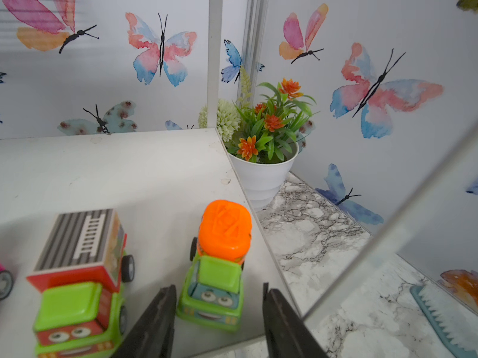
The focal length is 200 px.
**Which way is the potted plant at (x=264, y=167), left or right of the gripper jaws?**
right

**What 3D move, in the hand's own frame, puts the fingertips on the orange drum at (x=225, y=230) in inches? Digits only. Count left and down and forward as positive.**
-0.1, -1.1, +0.4

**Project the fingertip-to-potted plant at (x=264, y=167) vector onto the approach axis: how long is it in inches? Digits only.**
7.1

